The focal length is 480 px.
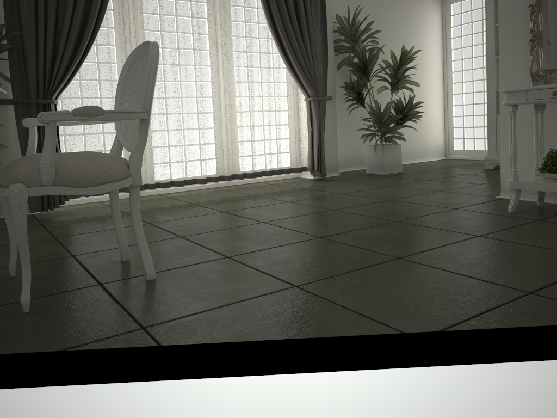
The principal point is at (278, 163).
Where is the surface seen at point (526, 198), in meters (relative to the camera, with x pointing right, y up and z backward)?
(1.85, -0.26, -3.57)

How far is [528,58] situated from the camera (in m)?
3.48

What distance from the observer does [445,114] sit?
748 centimetres

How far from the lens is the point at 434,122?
7.39 m

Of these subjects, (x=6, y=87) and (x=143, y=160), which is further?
(x=143, y=160)

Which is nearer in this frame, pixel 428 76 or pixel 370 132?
pixel 370 132

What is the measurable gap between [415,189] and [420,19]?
369 cm

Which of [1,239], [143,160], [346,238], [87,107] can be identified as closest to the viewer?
[87,107]

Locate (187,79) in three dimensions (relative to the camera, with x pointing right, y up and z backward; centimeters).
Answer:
(-90, 83, -476)

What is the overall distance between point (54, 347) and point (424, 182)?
4.09 meters

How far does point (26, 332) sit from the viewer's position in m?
1.58

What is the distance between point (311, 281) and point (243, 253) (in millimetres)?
572

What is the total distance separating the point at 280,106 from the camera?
5446 mm

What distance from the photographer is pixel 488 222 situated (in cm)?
287

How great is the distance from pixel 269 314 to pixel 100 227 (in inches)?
81.8

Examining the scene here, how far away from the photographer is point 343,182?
520 centimetres

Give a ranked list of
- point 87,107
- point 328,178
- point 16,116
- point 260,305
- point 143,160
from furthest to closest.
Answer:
point 328,178 > point 143,160 > point 16,116 > point 87,107 > point 260,305

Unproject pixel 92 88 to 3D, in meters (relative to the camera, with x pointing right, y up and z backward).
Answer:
(-1.67, 0.67, -4.31)

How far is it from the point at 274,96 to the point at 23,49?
251 cm

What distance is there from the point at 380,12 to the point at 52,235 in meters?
5.25

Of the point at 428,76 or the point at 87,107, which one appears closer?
the point at 87,107

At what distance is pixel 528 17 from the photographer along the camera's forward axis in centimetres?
346

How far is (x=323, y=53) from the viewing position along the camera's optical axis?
18.2 ft
